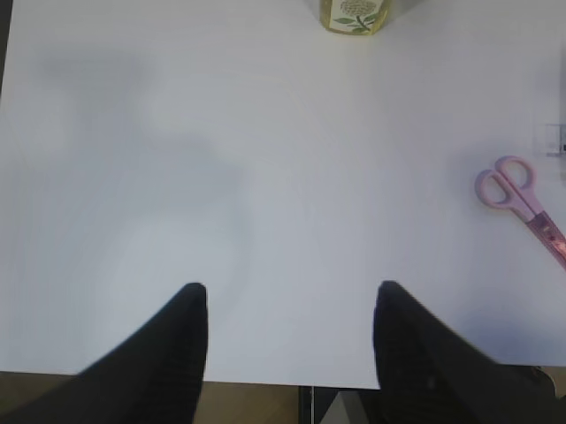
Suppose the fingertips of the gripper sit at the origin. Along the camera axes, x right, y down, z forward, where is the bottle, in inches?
(2.0, -7.3, 9.9)
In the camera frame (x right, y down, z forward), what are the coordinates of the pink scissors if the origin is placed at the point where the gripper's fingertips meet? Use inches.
(8.0, -1.2, 10.3)
